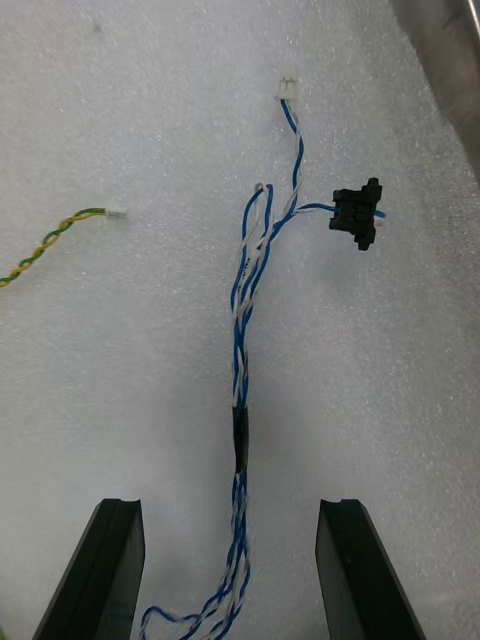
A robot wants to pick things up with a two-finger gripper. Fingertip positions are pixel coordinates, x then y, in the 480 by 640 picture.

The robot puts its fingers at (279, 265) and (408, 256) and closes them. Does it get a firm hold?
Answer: No

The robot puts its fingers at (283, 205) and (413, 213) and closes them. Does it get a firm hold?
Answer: Yes

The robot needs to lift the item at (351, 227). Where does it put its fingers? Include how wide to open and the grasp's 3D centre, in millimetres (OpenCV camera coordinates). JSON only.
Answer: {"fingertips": [[285, 208], [409, 221]], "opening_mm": 34, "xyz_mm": [32, -29, 109]}

